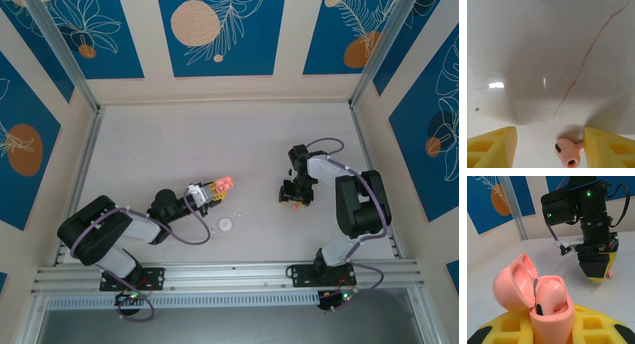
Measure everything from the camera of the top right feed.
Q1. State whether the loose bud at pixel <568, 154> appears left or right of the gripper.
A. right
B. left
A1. A

